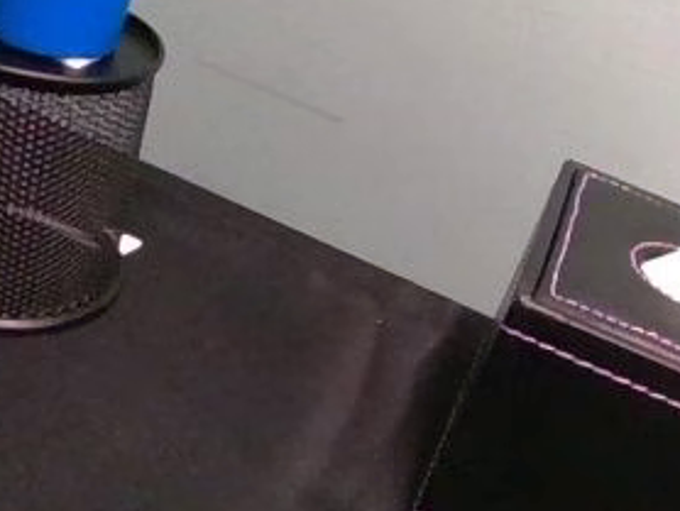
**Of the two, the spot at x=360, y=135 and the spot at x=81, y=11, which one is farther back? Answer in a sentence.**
Of the spot at x=360, y=135 and the spot at x=81, y=11, the more remote from the camera is the spot at x=360, y=135.

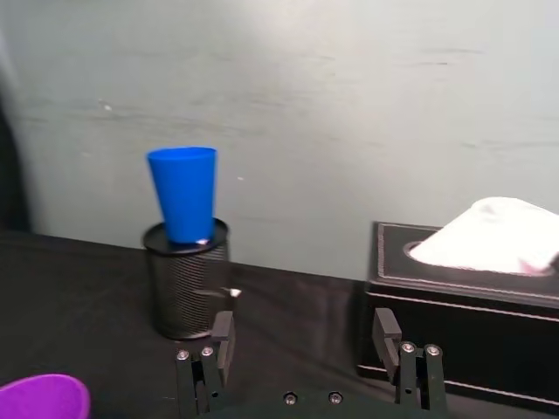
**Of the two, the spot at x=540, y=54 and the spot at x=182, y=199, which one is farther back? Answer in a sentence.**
Of the spot at x=540, y=54 and the spot at x=182, y=199, the more remote from the camera is the spot at x=540, y=54.

